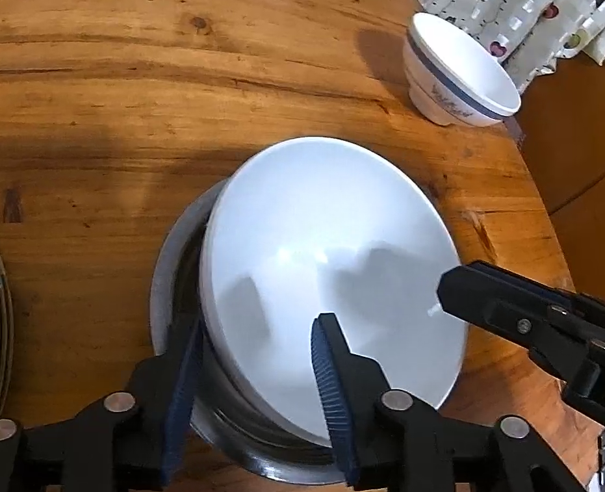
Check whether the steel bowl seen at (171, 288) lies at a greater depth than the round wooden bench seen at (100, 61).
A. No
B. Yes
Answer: A
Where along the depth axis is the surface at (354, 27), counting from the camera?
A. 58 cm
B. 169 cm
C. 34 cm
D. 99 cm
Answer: C
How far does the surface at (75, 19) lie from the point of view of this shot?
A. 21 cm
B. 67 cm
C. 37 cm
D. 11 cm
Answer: A
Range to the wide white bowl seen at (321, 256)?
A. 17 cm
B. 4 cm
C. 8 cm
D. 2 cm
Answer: A
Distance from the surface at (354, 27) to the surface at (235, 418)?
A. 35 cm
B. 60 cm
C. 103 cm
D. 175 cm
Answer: A
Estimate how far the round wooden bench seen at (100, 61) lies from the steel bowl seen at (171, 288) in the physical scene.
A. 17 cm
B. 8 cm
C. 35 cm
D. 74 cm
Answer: A
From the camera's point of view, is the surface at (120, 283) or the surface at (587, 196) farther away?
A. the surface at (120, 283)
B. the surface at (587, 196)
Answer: B
